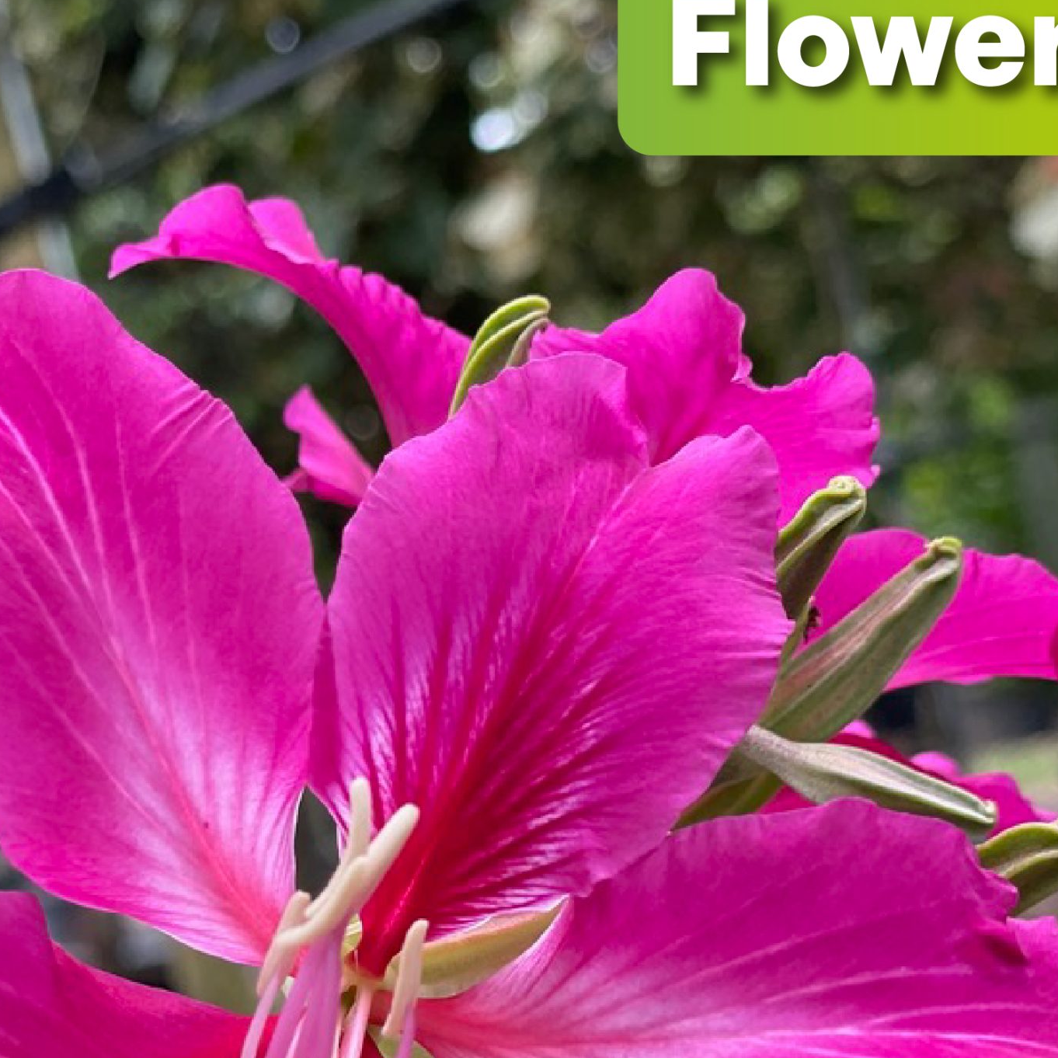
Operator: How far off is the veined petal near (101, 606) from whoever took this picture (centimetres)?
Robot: 29.5
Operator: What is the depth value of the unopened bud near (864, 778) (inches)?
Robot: 11.4
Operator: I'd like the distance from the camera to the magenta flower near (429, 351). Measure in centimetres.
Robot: 33.8
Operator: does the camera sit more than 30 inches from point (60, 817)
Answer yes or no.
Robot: No
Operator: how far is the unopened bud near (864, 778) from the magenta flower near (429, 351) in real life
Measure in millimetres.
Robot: 77
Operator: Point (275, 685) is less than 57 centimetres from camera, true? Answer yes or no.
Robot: Yes
